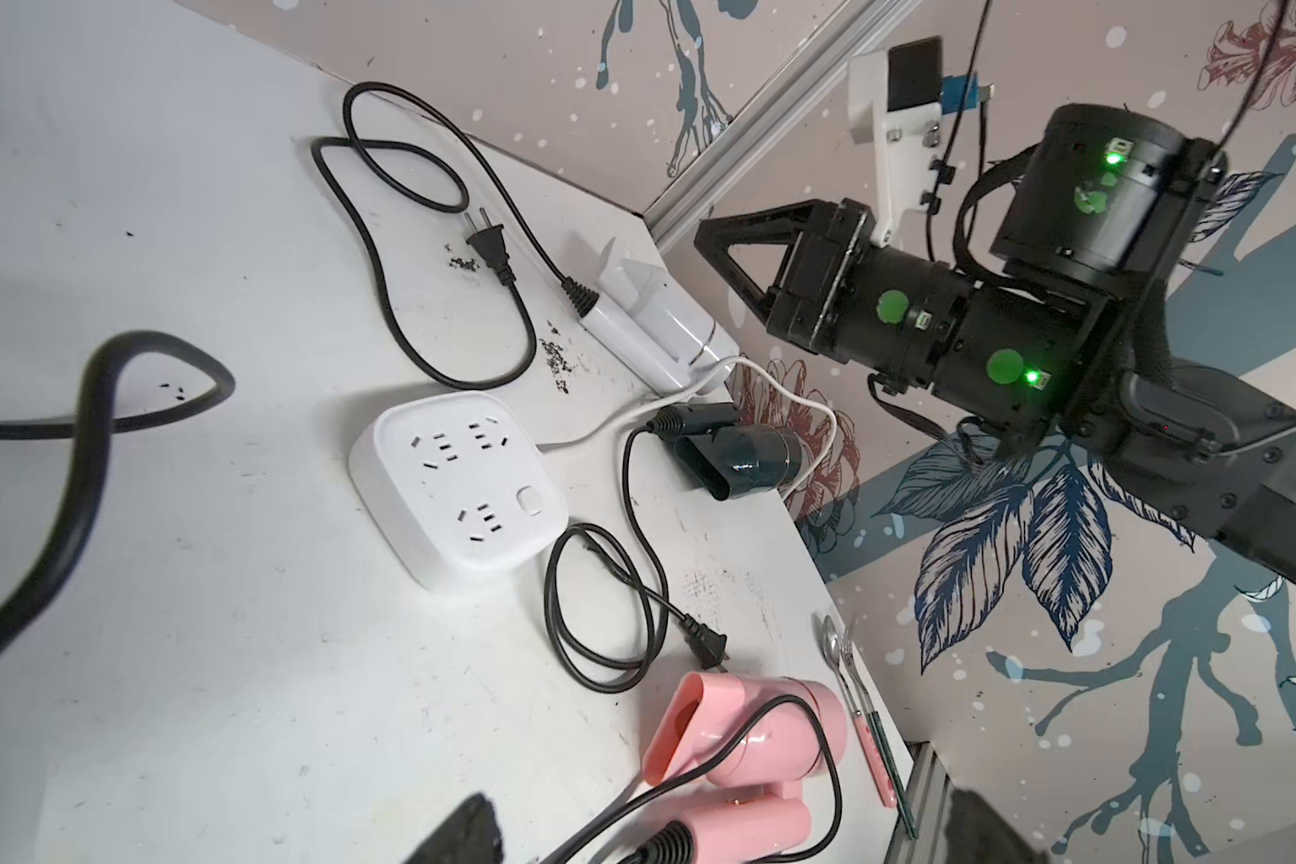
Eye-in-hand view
Q1. For grasp planning: is the width of the white power strip at (448, 473) less than 4.2 cm?
A1. no

Q2. Imagine the robot picked up the black plug at (488, 241) and placed it at the white power strip at (448, 473). Would it have moved the object closer to the camera or farther from the camera?
A2. closer

Q3. The white power strip at (448, 473) is the goal: which vertical direction on screen gets the black plug at (488, 241) there?
A3. down

